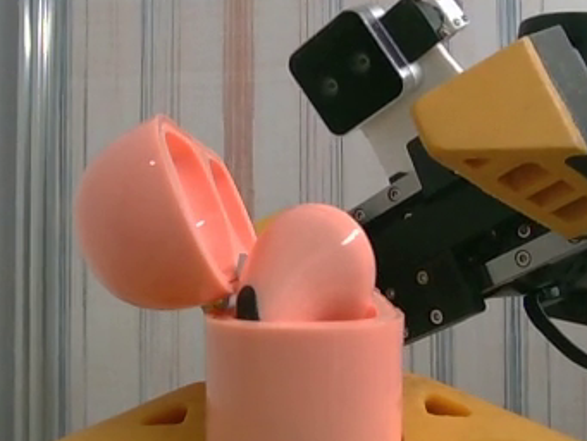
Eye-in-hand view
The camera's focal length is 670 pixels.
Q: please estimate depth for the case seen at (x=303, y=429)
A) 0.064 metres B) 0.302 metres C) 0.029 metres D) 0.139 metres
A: A)
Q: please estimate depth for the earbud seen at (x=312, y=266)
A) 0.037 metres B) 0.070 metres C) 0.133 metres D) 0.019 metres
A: B)
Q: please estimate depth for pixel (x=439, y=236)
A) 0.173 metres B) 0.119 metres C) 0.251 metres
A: C)
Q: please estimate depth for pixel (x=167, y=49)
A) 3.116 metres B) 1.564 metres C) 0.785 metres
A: C)
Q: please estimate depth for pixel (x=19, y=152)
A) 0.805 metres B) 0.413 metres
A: A)
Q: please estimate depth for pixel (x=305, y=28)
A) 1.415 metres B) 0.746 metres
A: B)
